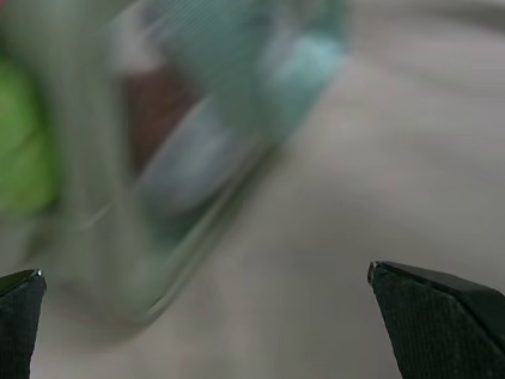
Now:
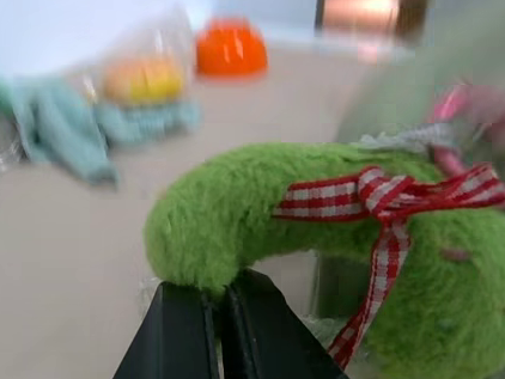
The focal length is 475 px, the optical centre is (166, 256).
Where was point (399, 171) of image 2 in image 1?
moved
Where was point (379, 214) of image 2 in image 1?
moved
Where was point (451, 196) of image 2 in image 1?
moved
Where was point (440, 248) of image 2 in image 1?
moved
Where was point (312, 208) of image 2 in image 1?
moved
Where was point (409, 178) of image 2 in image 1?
moved
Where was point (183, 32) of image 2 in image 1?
out of view
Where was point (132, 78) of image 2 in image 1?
out of view
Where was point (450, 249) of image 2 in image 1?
moved
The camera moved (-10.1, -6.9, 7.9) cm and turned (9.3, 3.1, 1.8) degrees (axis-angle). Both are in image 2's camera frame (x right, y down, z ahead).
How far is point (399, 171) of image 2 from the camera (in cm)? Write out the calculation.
Same point in image 1: it moved, so can't triangulate
Estimated depth ≈ 8.1 cm
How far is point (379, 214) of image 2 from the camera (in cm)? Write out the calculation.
Same point in image 1: it moved, so can't triangulate
Estimated depth ≈ 7.8 cm
